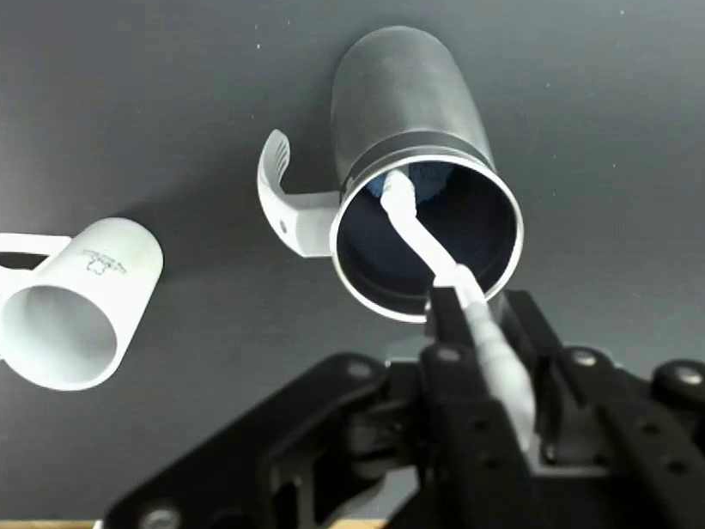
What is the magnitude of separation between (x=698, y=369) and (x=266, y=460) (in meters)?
0.08

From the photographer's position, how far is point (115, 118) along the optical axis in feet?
1.59

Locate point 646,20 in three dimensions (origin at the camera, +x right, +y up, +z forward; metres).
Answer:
(0.212, 0.176, 0.448)

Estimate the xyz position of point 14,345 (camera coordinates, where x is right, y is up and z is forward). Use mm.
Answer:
(-230, -55, 435)

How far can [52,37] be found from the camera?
45.8 centimetres

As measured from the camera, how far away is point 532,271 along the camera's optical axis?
541 millimetres

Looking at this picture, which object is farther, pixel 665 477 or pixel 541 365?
pixel 541 365

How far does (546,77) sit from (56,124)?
1.225 feet

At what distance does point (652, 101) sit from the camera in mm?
475

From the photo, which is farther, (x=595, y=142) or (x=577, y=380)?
(x=595, y=142)

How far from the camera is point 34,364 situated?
0.44 m

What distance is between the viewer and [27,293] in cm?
43.8

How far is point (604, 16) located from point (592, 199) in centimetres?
14.1

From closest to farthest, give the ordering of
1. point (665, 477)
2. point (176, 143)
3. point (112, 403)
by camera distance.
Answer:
1. point (665, 477)
2. point (176, 143)
3. point (112, 403)

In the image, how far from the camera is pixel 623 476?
91mm

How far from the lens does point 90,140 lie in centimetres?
49.2

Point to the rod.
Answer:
[423,245]

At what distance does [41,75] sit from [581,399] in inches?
18.84
